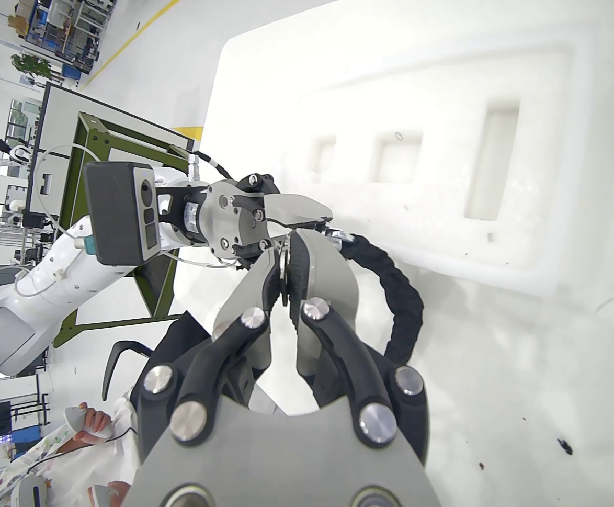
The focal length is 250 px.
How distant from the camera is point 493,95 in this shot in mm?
200

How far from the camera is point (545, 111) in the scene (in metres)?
0.179

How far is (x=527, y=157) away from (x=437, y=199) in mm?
72

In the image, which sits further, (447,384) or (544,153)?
(447,384)

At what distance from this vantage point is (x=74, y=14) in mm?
3155

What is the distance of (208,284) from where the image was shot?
0.508 metres

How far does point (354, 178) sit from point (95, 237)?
238mm

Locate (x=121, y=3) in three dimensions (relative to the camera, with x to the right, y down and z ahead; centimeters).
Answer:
(-288.0, -390.9, 326.3)

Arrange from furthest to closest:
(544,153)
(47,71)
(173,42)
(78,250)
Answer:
(47,71) > (173,42) > (78,250) > (544,153)

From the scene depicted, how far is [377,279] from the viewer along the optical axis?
292 mm

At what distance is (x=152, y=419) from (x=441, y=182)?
0.254 metres

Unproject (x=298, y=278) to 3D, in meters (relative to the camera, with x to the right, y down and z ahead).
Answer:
(-0.004, 0.011, 0.108)

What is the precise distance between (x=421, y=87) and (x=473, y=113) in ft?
0.190

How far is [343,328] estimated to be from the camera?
0.264ft

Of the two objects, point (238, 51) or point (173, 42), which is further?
point (173, 42)

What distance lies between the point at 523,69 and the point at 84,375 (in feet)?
15.879

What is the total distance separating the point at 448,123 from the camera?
222mm

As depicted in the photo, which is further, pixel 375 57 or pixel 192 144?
pixel 192 144

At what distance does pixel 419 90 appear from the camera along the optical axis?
0.236 meters

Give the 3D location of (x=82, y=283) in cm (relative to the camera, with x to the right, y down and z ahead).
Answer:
(-27.4, 3.7, 28.0)

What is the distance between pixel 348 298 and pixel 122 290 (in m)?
2.858

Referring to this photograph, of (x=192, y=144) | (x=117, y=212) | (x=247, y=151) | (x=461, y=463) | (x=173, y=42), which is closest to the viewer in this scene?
(x=117, y=212)

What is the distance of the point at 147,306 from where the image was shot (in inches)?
38.73
